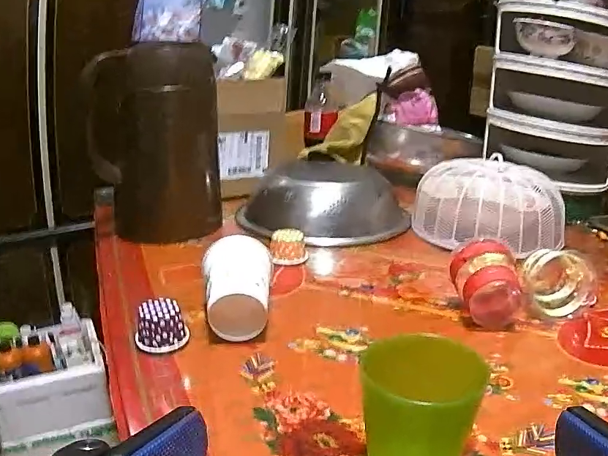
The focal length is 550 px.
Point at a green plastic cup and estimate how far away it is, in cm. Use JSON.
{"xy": [422, 420], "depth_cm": 27.9}
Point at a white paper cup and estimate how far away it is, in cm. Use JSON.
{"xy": [235, 296], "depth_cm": 44.3}
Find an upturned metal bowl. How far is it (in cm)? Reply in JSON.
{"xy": [325, 208], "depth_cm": 70.9}
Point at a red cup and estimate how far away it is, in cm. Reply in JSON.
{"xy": [486, 281], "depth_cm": 50.3}
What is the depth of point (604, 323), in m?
0.56
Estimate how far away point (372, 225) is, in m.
0.73
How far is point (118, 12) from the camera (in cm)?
100.7
